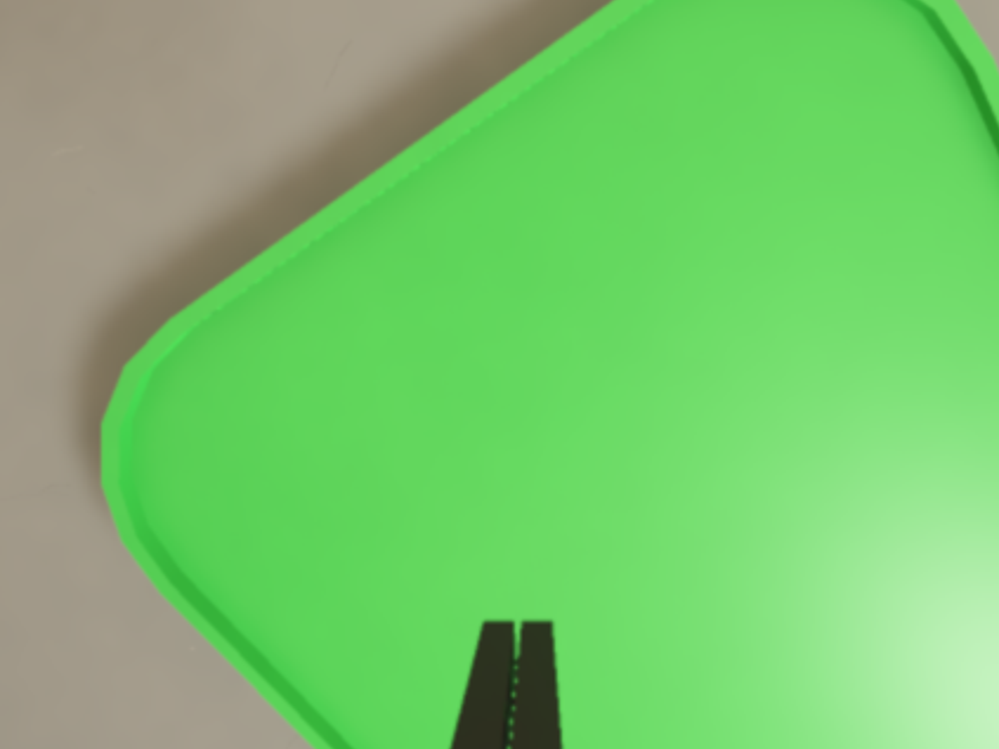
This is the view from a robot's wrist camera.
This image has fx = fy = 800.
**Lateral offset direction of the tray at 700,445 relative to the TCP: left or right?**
Right.

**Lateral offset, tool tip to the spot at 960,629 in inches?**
5.3 inches to the right.

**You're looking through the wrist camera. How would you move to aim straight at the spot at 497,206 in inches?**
0.4 inches to the left / 2.4 inches up.

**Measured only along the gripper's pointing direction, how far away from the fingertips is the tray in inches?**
3.7 inches.

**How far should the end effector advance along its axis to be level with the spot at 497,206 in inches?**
3.8 inches.

